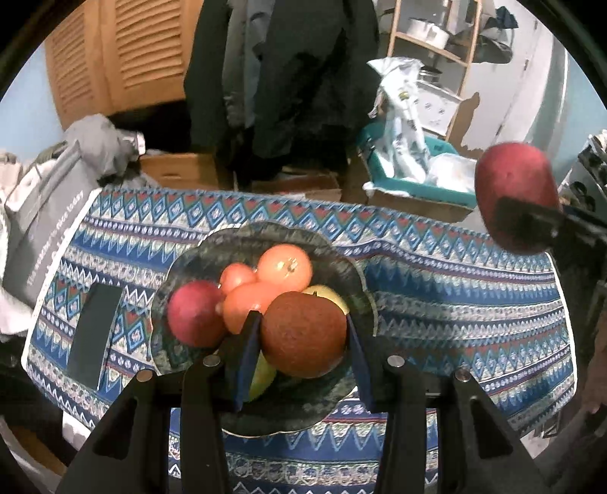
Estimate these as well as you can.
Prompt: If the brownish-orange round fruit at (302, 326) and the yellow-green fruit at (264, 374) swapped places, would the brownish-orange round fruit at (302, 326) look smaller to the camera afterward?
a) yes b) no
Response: a

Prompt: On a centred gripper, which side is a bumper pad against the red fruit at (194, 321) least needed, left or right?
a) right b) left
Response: a

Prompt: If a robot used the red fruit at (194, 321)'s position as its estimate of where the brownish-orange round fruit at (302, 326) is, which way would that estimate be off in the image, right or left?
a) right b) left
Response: b

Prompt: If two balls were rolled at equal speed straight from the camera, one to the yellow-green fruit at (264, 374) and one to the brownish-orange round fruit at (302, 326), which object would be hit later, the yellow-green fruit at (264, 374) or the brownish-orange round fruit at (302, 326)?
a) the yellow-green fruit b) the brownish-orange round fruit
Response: a

